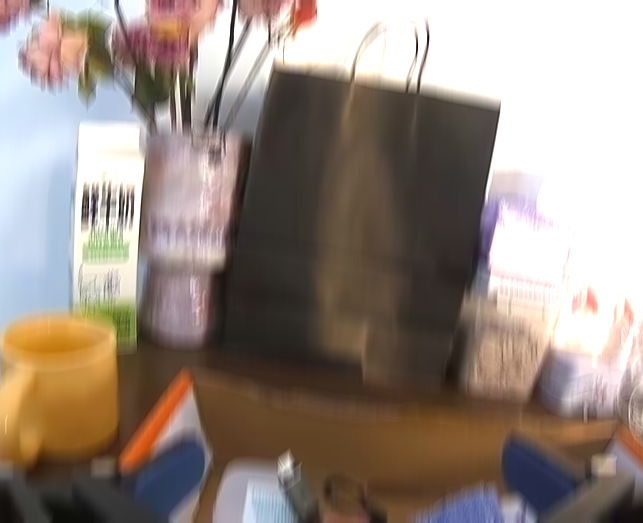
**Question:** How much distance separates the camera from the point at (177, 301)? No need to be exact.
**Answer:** 52 cm

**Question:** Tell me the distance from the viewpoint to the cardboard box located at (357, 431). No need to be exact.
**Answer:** 29 cm

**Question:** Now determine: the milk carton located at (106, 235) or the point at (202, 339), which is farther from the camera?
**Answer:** The point at (202, 339)

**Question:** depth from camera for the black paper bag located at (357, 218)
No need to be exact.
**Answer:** 50 cm

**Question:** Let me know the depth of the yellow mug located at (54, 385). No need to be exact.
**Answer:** 27 cm

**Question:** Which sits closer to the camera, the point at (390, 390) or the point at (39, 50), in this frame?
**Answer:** The point at (39, 50)

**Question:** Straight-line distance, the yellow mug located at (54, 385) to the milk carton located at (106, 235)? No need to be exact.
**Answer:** 22 cm

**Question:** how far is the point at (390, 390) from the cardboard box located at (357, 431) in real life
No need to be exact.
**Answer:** 21 cm

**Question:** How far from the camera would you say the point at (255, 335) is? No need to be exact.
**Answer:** 52 cm

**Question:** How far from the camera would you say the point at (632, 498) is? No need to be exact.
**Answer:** 7 cm

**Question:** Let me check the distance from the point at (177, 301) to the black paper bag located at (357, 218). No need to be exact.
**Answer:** 22 cm

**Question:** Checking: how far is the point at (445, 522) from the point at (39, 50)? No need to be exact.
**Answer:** 49 cm

